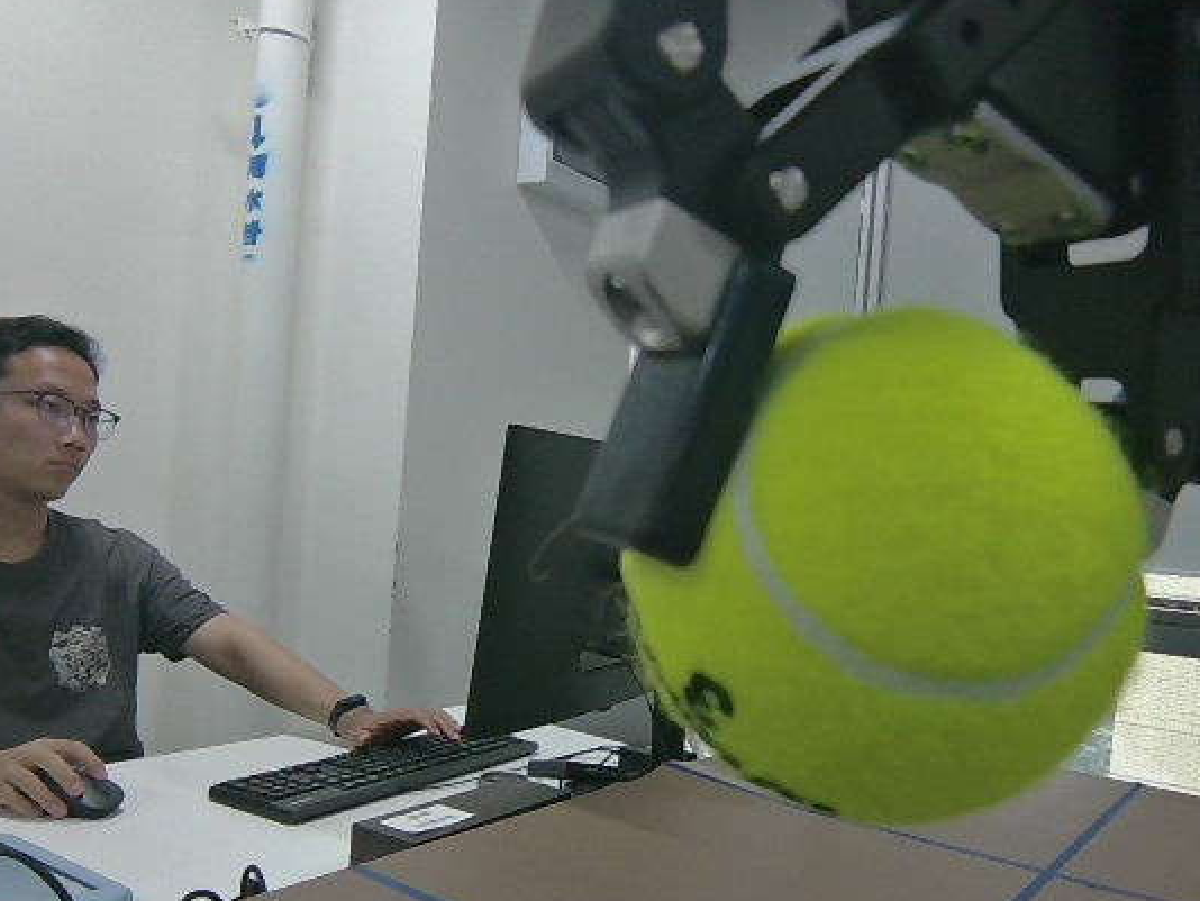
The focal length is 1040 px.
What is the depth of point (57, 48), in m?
2.16
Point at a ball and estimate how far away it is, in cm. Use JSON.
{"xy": [900, 628], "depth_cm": 11.0}
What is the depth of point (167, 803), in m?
1.17
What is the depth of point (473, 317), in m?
2.52
